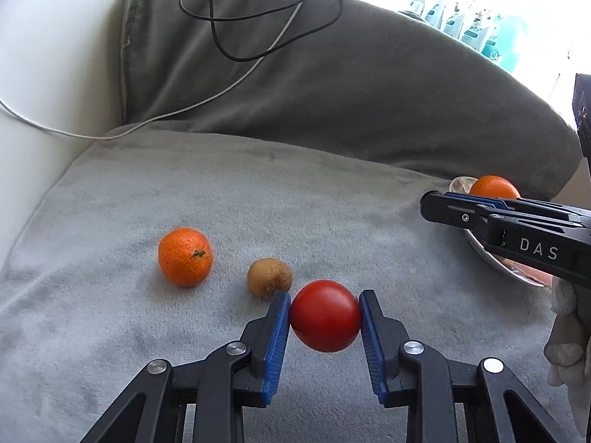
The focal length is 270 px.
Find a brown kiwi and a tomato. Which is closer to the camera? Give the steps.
Brown kiwi: pixel (268, 274), depth ≈ 15.6 cm
Tomato: pixel (324, 311), depth ≈ 10.4 cm
Depths: 10.4 < 15.6
Closer: tomato
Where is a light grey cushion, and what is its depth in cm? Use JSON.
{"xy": [382, 87], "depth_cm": 29.2}
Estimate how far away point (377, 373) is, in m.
0.071
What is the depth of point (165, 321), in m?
0.133
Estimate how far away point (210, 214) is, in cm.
20.1
